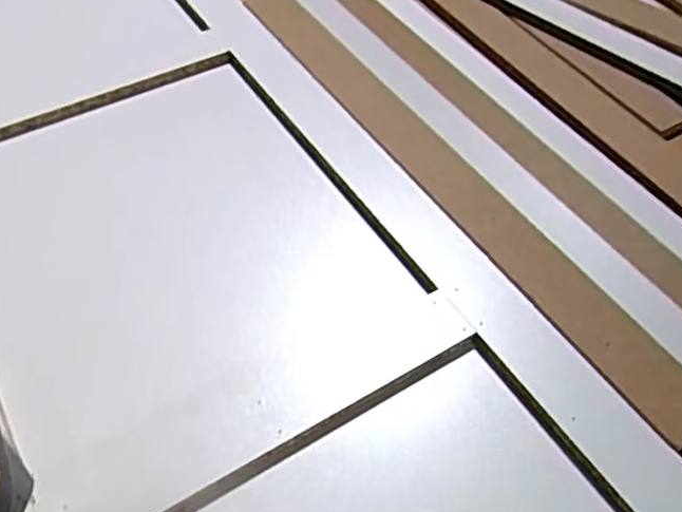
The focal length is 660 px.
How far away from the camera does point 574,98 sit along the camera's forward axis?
2.152ft

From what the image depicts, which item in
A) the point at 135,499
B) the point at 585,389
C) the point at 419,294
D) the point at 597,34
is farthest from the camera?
the point at 597,34

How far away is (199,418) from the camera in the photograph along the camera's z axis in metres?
0.436

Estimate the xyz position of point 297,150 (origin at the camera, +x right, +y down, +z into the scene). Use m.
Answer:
(-0.040, -0.096, 0.610)

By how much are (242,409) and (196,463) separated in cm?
4.5

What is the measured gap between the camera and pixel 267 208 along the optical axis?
1.931ft

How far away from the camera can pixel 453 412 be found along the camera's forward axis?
0.448 m

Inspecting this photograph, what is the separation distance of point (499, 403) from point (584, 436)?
0.186 ft

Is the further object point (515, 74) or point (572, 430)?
point (515, 74)

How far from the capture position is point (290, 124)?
24.51 inches

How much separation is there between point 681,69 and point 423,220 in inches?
13.22

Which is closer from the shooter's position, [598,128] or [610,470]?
[610,470]

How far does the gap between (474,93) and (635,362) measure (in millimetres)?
304

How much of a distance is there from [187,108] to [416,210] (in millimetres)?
253

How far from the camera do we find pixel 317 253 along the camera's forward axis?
540mm

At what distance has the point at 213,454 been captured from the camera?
1.353 ft

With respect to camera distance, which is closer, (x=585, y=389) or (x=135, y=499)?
(x=135, y=499)

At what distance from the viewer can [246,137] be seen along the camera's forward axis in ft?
2.067

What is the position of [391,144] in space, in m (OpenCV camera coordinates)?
(0.045, -0.101, 0.606)

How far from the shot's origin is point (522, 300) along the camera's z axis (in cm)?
48.4

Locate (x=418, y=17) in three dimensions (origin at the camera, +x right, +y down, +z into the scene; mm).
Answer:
(86, -263, 745)

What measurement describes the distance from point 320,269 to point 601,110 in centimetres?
32.8

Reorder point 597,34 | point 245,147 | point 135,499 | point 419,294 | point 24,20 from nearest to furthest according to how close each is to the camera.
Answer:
1. point 135,499
2. point 419,294
3. point 245,147
4. point 597,34
5. point 24,20
